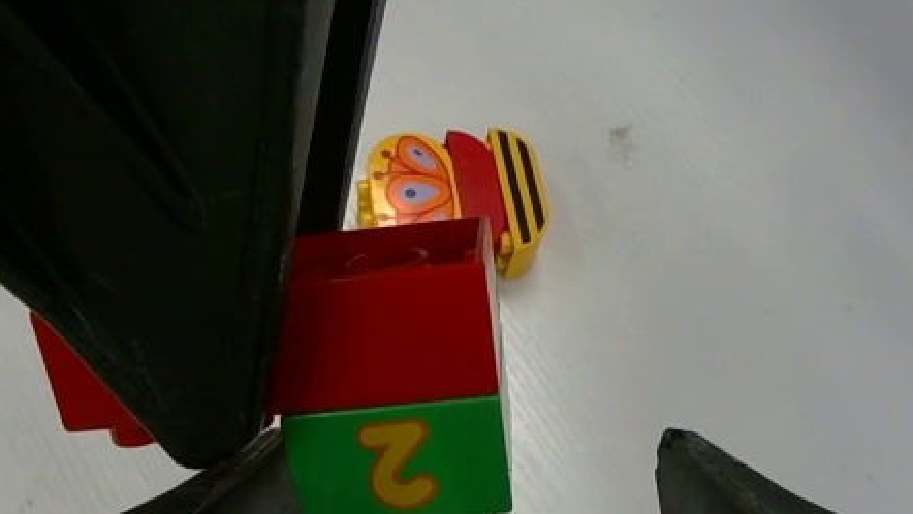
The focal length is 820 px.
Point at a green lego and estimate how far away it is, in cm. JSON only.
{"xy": [370, 469], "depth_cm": 11.4}
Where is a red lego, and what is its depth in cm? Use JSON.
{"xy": [389, 325], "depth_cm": 10.8}
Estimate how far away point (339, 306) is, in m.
0.108
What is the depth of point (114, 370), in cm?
10.4
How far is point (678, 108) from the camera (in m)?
0.430
